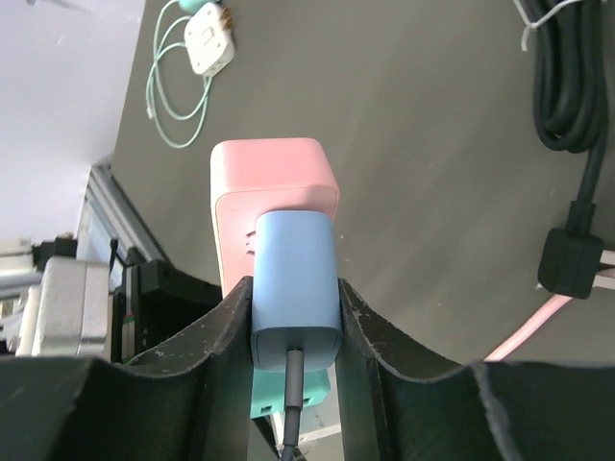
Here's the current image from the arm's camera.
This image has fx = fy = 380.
How far into the scene is point 522,128, counting from the camera, in inches? Return JSON.
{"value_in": 9.3}
How far into the scene is point 307,427, counting from the camera, in inches? Return JSON.
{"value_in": 7.1}
How far into the scene is point 209,362, counting from the camera, in inches? Return JSON.
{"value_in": 2.7}
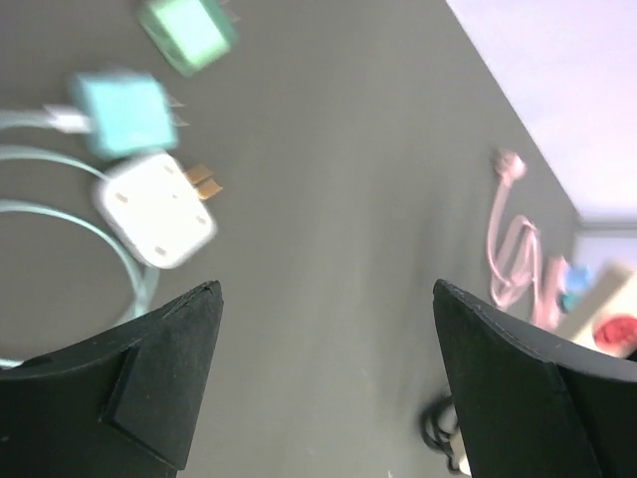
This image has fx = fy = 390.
How far into the scene is point 248,342, counting from the camera, in inches? Return JSON.
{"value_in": 12.4}
How far into the scene is point 91,117, counting from the camera, in inches? Return JSON.
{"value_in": 8.4}
How far into the scene is point 415,139, counting from the camera, in inches? Return JSON.
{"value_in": 18.2}
